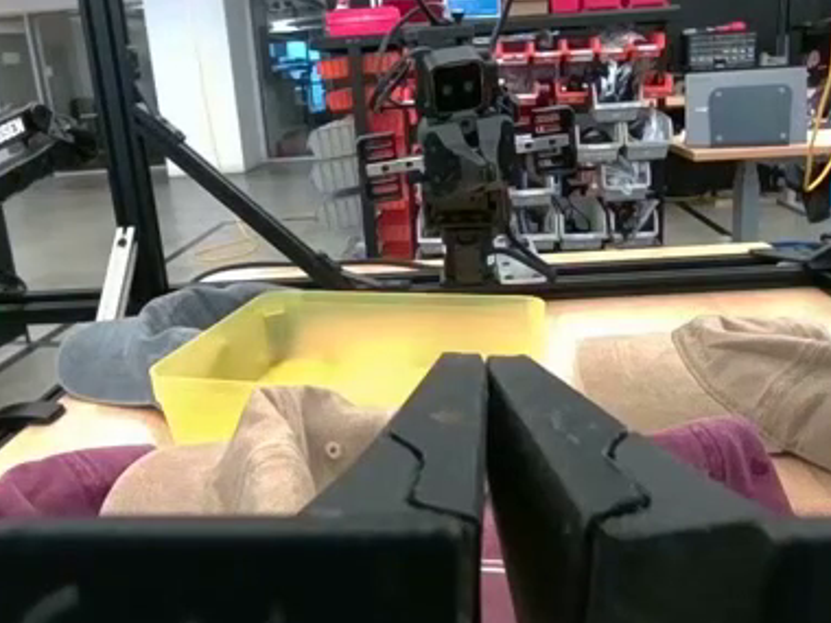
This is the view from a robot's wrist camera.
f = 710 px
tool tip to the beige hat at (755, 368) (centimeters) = 42.9
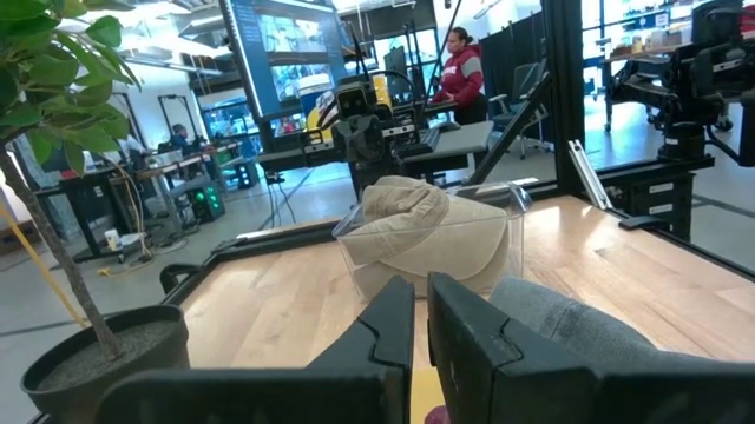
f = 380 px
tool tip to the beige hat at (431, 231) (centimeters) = 36.0
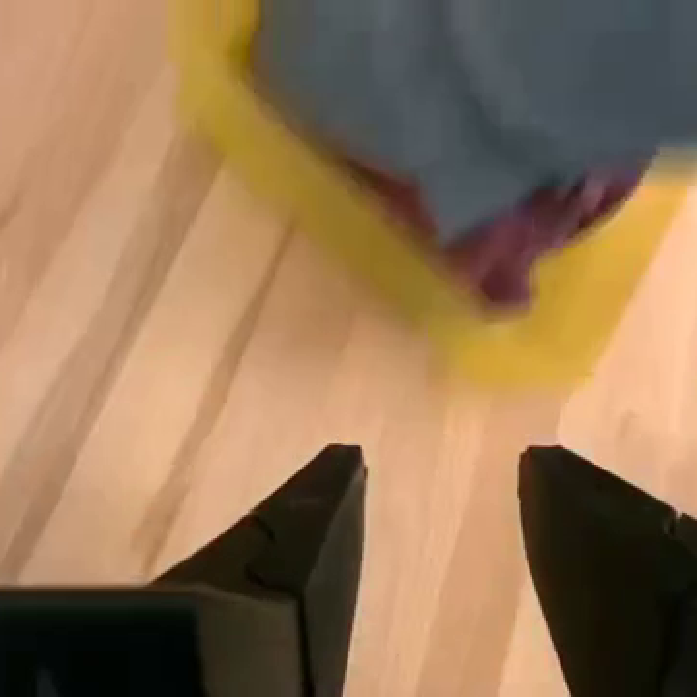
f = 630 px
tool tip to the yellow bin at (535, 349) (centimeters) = 20.2
